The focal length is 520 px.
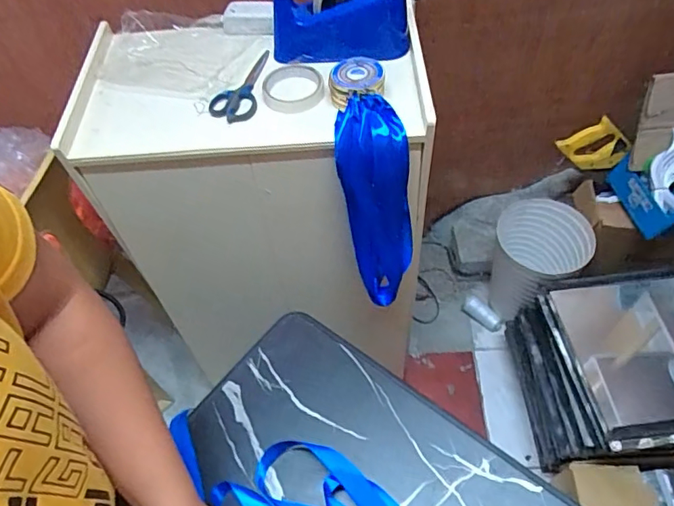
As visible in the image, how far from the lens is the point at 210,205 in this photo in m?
0.88

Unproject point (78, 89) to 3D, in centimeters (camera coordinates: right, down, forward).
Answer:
(-42.4, -26.7, 84.4)

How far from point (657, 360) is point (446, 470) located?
3.848ft

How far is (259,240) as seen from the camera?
3.018 ft

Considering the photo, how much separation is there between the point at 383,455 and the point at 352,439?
0.130 ft

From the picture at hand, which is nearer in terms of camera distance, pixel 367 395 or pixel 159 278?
pixel 367 395

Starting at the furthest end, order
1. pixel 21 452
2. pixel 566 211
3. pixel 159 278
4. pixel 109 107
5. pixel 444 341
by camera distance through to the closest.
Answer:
pixel 444 341, pixel 566 211, pixel 159 278, pixel 109 107, pixel 21 452

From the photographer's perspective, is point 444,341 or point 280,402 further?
point 444,341

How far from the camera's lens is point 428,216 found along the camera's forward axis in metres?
1.60

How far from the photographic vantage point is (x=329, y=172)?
29.49 inches

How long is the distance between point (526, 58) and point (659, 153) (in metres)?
0.37

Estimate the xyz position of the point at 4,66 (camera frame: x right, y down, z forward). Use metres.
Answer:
(-0.762, -0.427, 1.181)

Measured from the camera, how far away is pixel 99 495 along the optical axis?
37.7 centimetres

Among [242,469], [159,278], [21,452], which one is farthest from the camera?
[159,278]

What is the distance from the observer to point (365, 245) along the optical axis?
2.809 feet

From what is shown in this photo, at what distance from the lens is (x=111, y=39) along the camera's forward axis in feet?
2.96

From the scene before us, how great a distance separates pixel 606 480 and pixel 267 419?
776 millimetres

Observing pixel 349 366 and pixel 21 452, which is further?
pixel 349 366

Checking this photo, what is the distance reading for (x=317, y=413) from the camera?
619mm

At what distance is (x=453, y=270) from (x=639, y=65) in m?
0.71

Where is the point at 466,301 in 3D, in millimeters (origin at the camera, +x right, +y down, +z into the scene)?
(370, 138, 1473)

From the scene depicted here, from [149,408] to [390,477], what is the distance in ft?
0.93

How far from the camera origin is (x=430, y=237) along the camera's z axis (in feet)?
5.36
